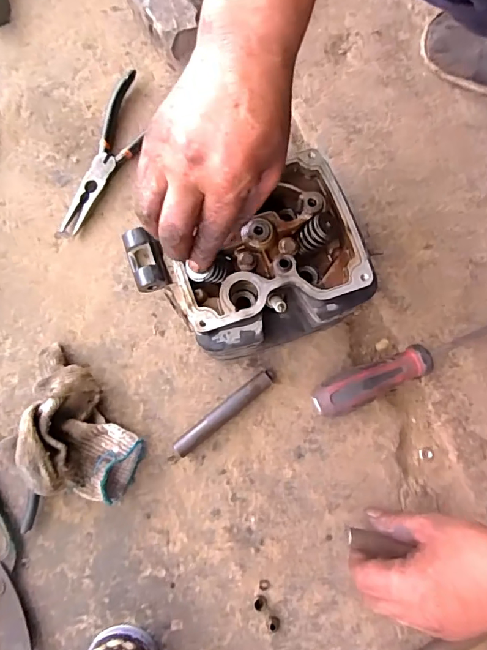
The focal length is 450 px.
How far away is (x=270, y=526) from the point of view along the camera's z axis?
416 mm

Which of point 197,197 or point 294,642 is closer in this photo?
point 197,197

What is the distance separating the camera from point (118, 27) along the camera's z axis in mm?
514

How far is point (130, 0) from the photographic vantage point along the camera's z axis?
0.490 meters

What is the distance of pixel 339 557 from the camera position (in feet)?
1.355

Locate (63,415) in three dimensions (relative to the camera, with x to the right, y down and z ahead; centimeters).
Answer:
(-16.1, 8.1, 40.6)

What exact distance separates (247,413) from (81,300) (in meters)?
0.201

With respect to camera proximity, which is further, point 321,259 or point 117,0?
point 117,0

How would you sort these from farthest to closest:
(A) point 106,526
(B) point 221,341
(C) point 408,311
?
(C) point 408,311 → (A) point 106,526 → (B) point 221,341

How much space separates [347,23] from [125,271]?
38.1 centimetres

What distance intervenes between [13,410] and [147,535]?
0.573 ft

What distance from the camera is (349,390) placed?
1.331ft

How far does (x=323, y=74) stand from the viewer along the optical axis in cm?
50.8

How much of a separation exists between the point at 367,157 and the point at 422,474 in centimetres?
33.0

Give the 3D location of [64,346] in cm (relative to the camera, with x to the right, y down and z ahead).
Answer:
(-17.6, 2.1, 44.5)

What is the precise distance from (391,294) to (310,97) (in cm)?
23.6

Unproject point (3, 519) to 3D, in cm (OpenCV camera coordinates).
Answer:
(-21.9, 17.7, 41.3)

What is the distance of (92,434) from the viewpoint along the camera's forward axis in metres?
0.410

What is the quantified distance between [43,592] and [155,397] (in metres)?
0.196

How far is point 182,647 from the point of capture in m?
0.399

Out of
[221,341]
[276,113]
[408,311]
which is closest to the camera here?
[276,113]

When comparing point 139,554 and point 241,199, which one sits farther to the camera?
point 139,554

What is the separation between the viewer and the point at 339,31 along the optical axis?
0.517m
